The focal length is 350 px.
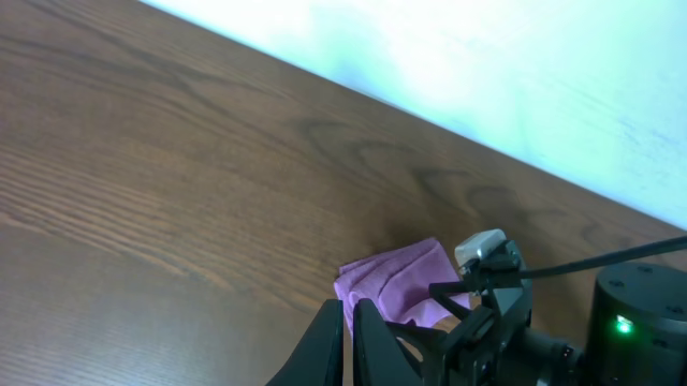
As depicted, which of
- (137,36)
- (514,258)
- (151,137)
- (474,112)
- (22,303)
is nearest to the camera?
(514,258)

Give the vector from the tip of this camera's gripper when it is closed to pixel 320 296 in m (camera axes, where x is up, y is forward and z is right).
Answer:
(-0.101, 0.360, -0.033)

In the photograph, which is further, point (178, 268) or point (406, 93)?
point (406, 93)

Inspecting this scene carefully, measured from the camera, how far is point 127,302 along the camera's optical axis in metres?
0.39

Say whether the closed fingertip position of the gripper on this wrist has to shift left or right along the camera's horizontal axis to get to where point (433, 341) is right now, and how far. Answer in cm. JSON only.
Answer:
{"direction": "right", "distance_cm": 6.6}

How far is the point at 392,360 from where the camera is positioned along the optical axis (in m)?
0.06

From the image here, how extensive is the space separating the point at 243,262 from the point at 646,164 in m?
0.67

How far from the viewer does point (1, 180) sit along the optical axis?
1.298 feet

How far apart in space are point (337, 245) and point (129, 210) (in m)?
0.27

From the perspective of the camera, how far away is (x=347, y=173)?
20.62 inches

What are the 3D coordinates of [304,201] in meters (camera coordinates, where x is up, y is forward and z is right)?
(-0.011, 0.491, -0.059)

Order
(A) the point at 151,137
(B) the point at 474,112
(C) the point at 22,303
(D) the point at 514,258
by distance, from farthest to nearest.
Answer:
(B) the point at 474,112 > (A) the point at 151,137 > (C) the point at 22,303 > (D) the point at 514,258

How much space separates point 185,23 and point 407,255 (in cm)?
48.2

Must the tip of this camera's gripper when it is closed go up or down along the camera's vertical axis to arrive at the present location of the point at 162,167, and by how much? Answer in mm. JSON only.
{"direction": "up", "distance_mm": 67}

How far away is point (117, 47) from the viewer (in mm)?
485

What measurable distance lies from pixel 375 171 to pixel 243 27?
0.980 ft

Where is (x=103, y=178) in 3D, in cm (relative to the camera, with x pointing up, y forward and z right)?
(1.8, 42.6, -30.0)

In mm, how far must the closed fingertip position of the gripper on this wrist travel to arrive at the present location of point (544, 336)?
234

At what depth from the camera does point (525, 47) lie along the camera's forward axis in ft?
1.52

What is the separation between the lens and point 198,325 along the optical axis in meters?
0.41

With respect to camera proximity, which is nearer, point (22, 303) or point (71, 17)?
point (22, 303)

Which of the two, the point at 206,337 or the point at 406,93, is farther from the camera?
the point at 406,93

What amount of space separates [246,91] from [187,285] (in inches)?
11.23

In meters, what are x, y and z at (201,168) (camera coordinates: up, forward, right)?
(0.032, 0.464, -0.194)

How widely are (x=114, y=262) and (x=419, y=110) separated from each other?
49.1cm

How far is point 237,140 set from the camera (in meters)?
0.49

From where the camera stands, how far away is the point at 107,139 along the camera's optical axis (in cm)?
44.2
